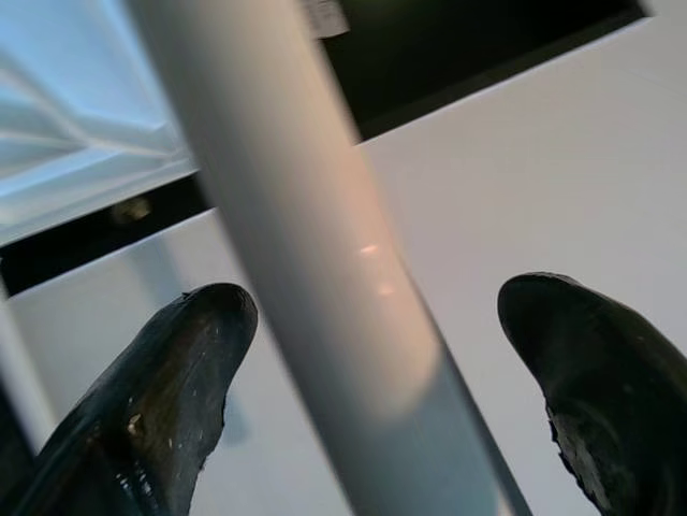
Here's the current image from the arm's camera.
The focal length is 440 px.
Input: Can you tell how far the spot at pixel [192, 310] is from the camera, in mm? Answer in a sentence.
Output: The spot at pixel [192, 310] lies at roughly 72 millimeters from the camera.
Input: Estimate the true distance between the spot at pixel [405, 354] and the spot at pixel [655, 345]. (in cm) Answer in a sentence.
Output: In the real scene, the spot at pixel [405, 354] and the spot at pixel [655, 345] are separated by 3.9 centimeters, point to point.
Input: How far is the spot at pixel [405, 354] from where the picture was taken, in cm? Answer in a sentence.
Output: Seen from the camera, the spot at pixel [405, 354] lies at a depth of 8.1 centimeters.
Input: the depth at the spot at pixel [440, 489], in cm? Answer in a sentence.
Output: The spot at pixel [440, 489] is at a depth of 7.7 centimeters.
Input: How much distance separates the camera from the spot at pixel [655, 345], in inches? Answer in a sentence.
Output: The spot at pixel [655, 345] lies at roughly 2.5 inches from the camera.
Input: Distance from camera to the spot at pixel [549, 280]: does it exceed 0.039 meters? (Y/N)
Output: Y
